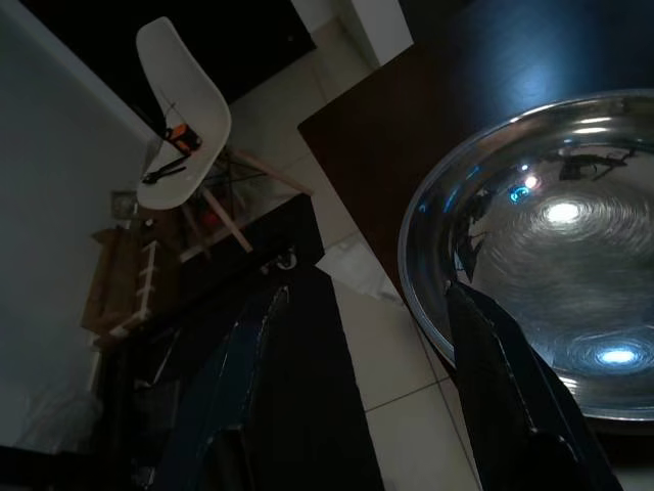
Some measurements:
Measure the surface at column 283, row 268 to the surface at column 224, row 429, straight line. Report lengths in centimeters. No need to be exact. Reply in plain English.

Taking depth into account, the surface at column 283, row 268 and the surface at column 224, row 429 are 119 cm apart.

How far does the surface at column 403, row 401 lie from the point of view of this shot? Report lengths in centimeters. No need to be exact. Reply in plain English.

The estimated depth of the surface at column 403, row 401 from the camera is 90 cm.

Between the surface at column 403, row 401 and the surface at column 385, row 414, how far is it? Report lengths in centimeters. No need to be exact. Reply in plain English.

The direct distance between the surface at column 385, row 414 and the surface at column 403, row 401 works out to 5 cm.

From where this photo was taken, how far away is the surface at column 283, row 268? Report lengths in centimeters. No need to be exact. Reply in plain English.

The surface at column 283, row 268 lies at roughly 124 cm from the camera.

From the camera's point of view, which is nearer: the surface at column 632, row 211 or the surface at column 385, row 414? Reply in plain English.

Of the surface at column 632, row 211 and the surface at column 385, row 414, the lower depth value goes to the surface at column 632, row 211.

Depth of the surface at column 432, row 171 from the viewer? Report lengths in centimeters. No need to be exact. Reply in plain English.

The distance from the camera to the surface at column 432, row 171 is 26 cm.

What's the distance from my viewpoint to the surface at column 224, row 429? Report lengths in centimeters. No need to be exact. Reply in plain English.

The distance from the camera to the surface at column 224, row 429 is 7 cm.

